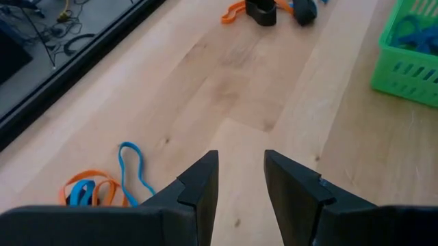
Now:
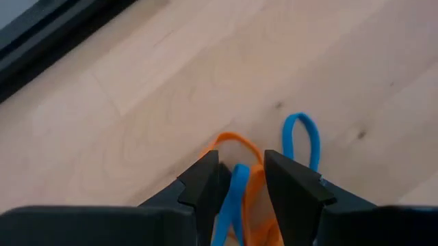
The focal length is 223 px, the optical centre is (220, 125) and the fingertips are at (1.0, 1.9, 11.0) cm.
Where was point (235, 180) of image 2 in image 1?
[81, 198]
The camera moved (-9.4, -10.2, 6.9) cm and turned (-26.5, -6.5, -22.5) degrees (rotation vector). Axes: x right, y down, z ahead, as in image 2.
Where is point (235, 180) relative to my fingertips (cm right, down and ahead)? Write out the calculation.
Match in image 1: (81, 198)
Lens distortion: small
Without the rotation = (81, 198) rotated by (26.5, 6.5, 22.5) degrees = (116, 43)
Shift in y = 43 - 180 = -137 px
Pixels from centre = 43 - 125 = -82 px
Depth = (focal length × move down - pixels from centre × move ahead) / shift = (223 × (-10.2) - (-82) × 6.9) / (-137) = (-2274.6 - (-565.8)) / (-137) = -1708.8 / (-137) = 12.5 cm
Right of the camera = (x - centre x) × depth / focal length = (235 - 220) × 12.5 / 223 = 0.8 cm
Down from the camera = (y - centre y) × depth / focal length = (180 - 125) × 12.5 / 223 = 3.1 cm
Offset = (right, down, depth) - fingertips = (0.8, 3.1, 12.5) - (1.0, 1.9, 11.0) = (-0.2, 1.2, 1.5) cm
Between the fingers? maybe
